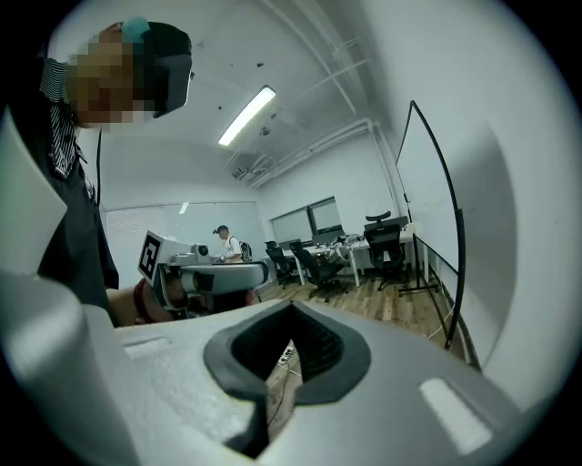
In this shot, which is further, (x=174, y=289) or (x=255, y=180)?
(x=255, y=180)

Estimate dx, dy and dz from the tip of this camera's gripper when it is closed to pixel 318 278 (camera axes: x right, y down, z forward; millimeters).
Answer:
(458, 691, 2066)

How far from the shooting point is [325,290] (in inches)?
99.47

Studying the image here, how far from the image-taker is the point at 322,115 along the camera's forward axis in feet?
8.387

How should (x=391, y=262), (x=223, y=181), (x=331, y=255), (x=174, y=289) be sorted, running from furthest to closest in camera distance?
1. (x=223, y=181)
2. (x=331, y=255)
3. (x=391, y=262)
4. (x=174, y=289)

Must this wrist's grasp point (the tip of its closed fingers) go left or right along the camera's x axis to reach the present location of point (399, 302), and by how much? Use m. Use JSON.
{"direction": "right", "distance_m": 1.483}

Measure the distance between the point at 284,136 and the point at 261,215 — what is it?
2321mm

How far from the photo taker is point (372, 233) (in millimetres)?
1888

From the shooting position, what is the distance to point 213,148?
126.52 inches

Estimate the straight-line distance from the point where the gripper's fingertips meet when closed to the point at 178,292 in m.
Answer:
0.153

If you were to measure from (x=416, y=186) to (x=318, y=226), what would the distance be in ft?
8.551

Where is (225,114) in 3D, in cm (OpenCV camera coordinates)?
(-129.3, -235.1, 206.9)

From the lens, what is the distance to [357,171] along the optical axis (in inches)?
101.45

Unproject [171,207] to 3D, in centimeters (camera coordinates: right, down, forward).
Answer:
(-258.7, -53.7, 239.3)

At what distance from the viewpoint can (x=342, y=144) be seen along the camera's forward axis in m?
2.640

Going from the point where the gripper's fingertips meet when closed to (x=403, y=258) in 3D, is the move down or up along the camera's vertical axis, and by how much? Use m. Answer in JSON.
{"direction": "down", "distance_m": 0.346}

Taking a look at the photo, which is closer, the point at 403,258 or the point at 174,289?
the point at 174,289

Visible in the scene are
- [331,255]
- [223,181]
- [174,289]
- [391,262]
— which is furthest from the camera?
[223,181]

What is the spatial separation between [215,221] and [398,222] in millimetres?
3955

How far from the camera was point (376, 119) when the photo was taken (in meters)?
2.092

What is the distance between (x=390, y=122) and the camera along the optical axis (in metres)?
1.858

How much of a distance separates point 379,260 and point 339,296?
0.905 meters

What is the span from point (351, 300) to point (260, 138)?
13.081 feet

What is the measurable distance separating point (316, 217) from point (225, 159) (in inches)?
121.44

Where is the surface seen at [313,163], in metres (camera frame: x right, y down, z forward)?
(0.539, -1.702, 3.136)

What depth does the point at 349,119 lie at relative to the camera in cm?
237.4

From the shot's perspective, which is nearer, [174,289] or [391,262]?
[174,289]
